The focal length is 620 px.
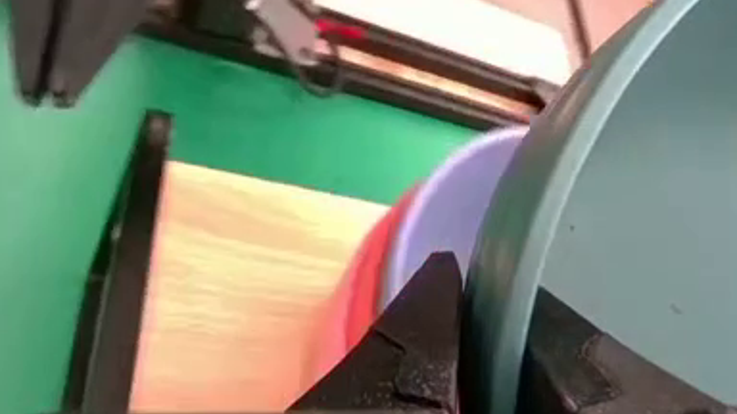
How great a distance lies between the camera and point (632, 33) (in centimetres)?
7.8

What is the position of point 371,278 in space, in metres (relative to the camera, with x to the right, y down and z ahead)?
(0.001, 0.021, 0.188)

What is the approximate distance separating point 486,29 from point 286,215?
459 mm

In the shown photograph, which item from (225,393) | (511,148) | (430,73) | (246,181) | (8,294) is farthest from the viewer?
(430,73)

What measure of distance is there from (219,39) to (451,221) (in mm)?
342

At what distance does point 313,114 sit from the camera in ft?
1.650

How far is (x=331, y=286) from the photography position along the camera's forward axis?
0.906ft

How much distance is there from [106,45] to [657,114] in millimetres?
115

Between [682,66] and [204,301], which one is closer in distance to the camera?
[682,66]

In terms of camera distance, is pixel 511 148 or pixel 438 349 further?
pixel 511 148

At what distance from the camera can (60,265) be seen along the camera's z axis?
37.4cm

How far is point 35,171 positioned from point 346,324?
0.277 meters

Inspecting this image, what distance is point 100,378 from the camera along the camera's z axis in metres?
0.193

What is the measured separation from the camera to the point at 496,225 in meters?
0.089

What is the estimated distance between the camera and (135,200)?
0.221 metres

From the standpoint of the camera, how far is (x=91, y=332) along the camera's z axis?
1.200ft

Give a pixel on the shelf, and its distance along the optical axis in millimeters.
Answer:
(231, 290), 256 millimeters

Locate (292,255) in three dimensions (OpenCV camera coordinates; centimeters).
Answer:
(-3.2, 2.1, 27.4)
